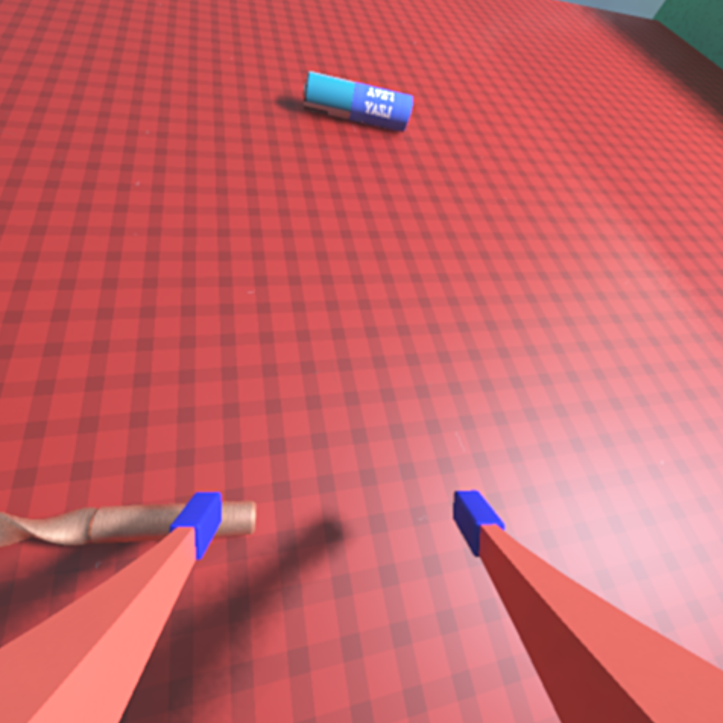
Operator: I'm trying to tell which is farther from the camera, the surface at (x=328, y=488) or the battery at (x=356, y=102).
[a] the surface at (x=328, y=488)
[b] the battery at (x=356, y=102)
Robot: b
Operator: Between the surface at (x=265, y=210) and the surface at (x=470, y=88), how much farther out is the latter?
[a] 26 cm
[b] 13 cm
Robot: b
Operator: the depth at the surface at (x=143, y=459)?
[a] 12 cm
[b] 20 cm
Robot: a
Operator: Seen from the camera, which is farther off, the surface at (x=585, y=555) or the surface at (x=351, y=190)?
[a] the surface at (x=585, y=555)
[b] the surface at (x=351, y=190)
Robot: b
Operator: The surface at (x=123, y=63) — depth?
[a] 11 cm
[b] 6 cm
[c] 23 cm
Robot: c
